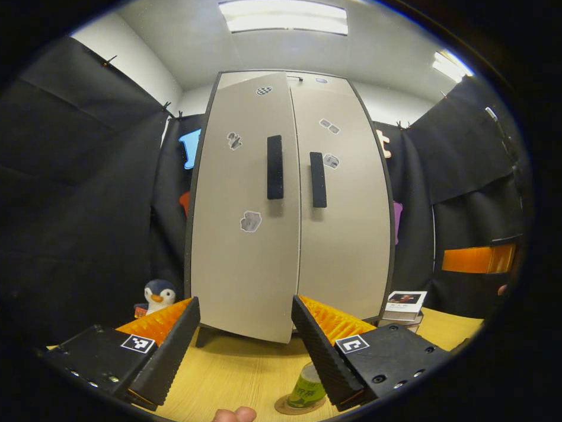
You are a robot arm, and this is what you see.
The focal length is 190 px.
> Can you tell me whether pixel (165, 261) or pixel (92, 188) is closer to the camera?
pixel (92, 188)
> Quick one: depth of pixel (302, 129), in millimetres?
about 404 mm
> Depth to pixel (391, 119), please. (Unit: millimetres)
about 1382 mm
